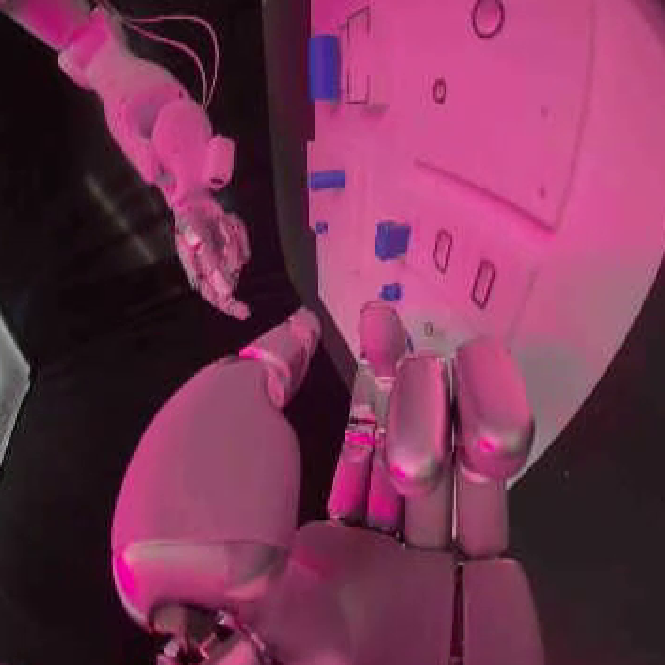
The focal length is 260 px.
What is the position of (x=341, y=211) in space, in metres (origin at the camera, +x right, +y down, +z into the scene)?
(0.012, -0.117, 0.300)

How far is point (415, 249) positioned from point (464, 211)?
5.5 centimetres

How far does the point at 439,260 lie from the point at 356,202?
127mm

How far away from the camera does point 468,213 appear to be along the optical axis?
14.4cm

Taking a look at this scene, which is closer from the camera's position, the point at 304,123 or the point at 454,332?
the point at 454,332

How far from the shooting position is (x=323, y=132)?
1.006ft

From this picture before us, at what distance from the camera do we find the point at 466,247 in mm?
150

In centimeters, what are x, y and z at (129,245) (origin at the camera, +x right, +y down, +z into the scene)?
(-76.8, -29.5, 77.8)

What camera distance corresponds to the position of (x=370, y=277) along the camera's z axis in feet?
0.914

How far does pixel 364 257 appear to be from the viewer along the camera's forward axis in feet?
0.920

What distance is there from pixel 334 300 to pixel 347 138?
0.181 metres

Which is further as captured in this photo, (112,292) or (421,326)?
(112,292)

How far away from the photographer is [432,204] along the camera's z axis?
17.1cm

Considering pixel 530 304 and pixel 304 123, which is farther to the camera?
pixel 304 123

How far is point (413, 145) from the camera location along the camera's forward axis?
0.170 metres

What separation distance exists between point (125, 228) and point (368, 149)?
3.200ft

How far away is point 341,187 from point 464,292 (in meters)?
0.173

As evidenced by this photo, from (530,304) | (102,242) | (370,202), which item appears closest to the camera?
(530,304)

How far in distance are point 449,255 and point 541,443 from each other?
4.49 inches

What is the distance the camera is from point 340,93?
0.810 ft

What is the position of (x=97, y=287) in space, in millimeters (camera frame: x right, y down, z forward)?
(-948, -186, 769)

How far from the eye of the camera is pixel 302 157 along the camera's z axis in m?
0.403

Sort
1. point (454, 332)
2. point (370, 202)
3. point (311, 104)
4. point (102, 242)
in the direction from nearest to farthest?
point (454, 332), point (370, 202), point (311, 104), point (102, 242)
